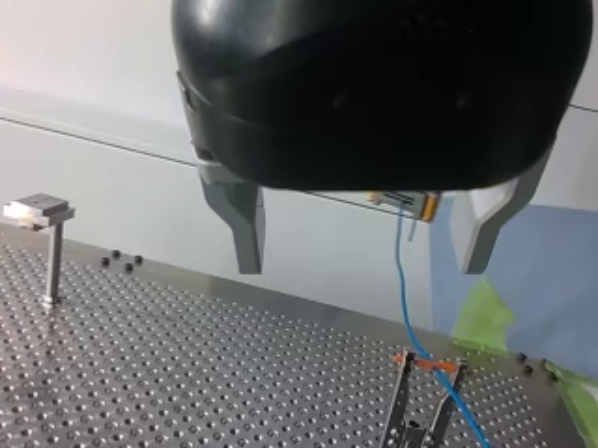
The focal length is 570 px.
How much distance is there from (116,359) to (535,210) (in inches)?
34.92

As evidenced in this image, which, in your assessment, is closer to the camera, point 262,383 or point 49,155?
point 262,383

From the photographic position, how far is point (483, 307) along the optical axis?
28.61 inches

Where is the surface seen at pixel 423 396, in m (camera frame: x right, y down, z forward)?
(0.126, 0.175, 0.567)

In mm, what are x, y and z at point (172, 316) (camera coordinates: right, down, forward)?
(-137, 100, 618)

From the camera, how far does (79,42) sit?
116.3 cm

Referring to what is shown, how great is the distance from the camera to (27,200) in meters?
0.534

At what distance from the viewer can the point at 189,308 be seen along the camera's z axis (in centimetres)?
64.5

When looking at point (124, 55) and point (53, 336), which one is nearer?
point (53, 336)

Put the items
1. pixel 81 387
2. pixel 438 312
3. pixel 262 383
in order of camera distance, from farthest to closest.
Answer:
pixel 438 312 > pixel 262 383 > pixel 81 387

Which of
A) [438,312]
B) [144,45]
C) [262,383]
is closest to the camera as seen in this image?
[262,383]

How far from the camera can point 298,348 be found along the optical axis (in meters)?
0.608

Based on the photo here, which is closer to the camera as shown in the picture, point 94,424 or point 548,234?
point 94,424

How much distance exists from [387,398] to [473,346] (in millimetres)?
205

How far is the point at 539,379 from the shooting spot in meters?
0.654

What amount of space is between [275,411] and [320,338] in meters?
0.156

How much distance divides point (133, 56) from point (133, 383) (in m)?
0.837

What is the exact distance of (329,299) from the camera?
1.211 meters

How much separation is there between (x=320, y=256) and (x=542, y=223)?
0.442 metres

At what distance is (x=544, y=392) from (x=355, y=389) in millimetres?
232

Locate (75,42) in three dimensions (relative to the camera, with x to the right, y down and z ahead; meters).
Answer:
(-0.444, -0.363, 1.164)

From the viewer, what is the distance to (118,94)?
118.2cm

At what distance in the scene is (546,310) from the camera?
0.882 metres
